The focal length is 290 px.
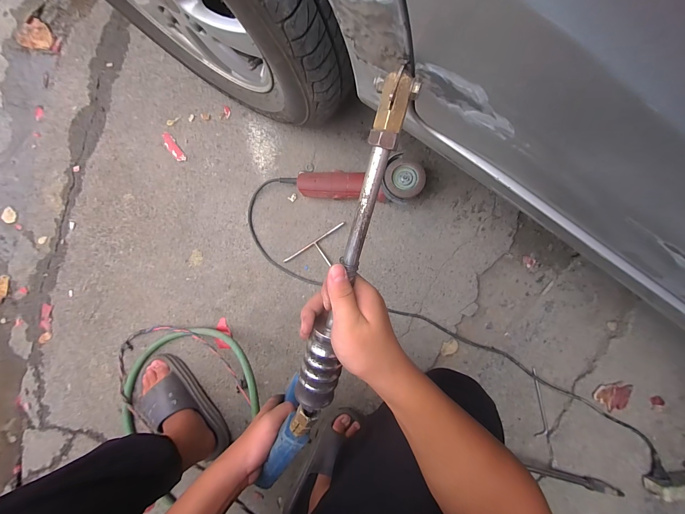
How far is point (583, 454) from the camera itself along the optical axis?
705 millimetres

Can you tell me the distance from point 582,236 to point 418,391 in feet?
0.859

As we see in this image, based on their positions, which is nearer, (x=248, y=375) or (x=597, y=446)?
(x=248, y=375)

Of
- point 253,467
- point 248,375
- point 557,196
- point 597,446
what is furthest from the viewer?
point 597,446

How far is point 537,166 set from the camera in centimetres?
26.9

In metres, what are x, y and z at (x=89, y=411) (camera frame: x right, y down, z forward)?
(-0.616, 0.375, 0.707)

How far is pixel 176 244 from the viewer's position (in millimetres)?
740

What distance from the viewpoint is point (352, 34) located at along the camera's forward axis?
9.22 inches

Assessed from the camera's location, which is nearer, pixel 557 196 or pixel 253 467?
pixel 557 196

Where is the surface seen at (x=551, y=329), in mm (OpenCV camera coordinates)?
(511, 178, 712)

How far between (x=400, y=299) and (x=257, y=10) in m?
0.603

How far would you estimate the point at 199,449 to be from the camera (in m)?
0.611

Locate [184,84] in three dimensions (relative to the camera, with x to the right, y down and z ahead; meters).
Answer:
(-0.401, -0.439, 0.738)

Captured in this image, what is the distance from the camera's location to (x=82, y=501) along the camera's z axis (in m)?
0.398

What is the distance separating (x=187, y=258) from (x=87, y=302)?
26.4cm

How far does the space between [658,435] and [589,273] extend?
0.412 metres

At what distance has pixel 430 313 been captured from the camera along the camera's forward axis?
28.27 inches

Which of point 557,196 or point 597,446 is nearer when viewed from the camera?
point 557,196

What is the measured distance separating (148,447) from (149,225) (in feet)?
1.628

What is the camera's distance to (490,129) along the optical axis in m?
0.256

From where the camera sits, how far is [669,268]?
28.6cm

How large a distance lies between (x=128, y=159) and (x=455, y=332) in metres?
0.925

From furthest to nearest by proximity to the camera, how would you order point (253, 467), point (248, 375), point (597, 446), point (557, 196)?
1. point (597, 446)
2. point (248, 375)
3. point (253, 467)
4. point (557, 196)
